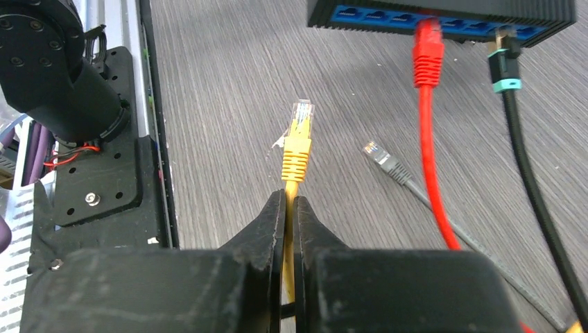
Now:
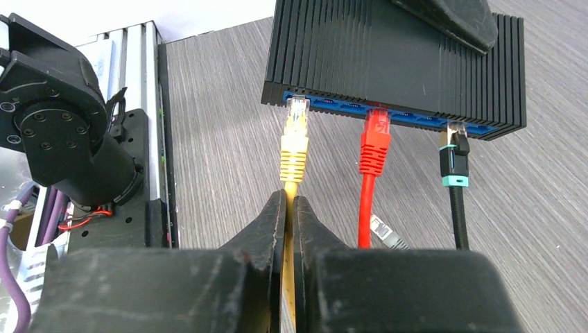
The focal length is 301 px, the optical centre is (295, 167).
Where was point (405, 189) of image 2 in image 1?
[404, 118]
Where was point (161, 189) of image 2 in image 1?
[150, 128]
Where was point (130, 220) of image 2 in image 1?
[118, 155]
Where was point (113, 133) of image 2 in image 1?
[95, 69]
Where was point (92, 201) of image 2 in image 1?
[77, 135]
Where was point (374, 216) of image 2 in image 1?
[372, 142]
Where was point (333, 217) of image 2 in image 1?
[329, 147]
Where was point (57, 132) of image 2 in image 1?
[27, 45]
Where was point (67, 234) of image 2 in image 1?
[54, 172]
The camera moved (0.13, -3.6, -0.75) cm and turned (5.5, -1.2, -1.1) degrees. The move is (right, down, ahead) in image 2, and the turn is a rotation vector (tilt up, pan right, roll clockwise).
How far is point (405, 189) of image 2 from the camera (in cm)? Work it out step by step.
In image 1: (404, 118)
Lens distortion: small
With the camera's turn undone = (404, 118) rotated by (-5.5, 1.2, 1.1) degrees = (411, 149)
Disparity in y = 149 - 189 = -40 px
Pixels from centre = 149 - 167 = -18 px
Depth = (focal length · move down - pixels from centre · move ahead) / disparity = (301 · (-3.6) - (-18) · (-0.75)) / (-40) = (-1083.6 - 13.5) / (-40) = -1097.1 / (-40) = 27.4 cm
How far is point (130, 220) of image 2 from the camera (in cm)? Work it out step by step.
In image 1: (118, 155)
Lens distortion: small
With the camera's turn undone = (118, 155) rotated by (-5.5, 1.2, 1.1) degrees = (126, 181)
Disparity in y = 181 - 220 = -39 px
Pixels from centre = 181 - 167 = 14 px
Depth = (focal length · move down - pixels from centre · move ahead) / disparity = (301 · (-3.6) - 14 · (-0.75)) / (-39) = (-1083.6 - (-10.5)) / (-39) = -1073.1 / (-39) = 27.5 cm
